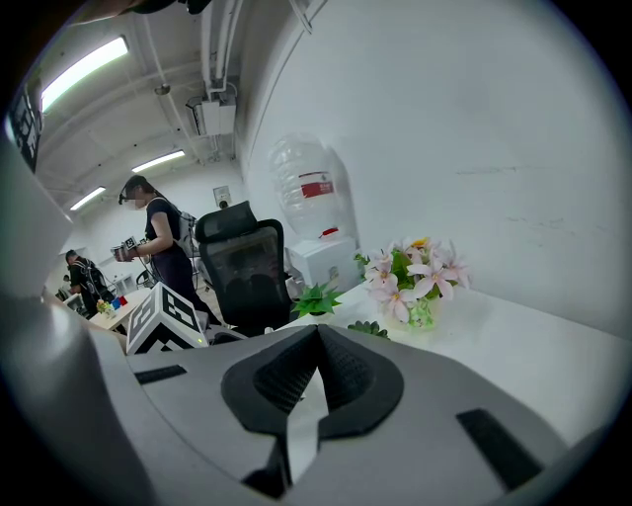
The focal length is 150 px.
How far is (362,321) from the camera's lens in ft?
1.058

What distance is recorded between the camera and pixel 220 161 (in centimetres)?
339.3

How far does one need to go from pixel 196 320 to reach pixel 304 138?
0.725 m

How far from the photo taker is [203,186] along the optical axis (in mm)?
3315

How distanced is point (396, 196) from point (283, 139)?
1.730 ft

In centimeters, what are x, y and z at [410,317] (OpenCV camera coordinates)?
(14.0, 10.0, 19.4)

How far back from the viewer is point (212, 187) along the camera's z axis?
344.7 cm

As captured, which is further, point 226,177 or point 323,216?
point 226,177

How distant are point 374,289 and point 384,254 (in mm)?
68

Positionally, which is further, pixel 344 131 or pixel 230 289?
pixel 230 289

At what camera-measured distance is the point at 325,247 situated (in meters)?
0.656

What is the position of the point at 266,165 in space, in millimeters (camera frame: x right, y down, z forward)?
(-628, -1041, 1605)

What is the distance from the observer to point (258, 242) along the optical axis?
74.0 cm

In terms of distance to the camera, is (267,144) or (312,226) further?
(267,144)

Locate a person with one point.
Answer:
(159, 246)

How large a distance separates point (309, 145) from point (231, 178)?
4223mm

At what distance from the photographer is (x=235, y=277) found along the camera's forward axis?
74.9 cm

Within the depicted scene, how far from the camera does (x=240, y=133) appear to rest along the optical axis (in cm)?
244.9
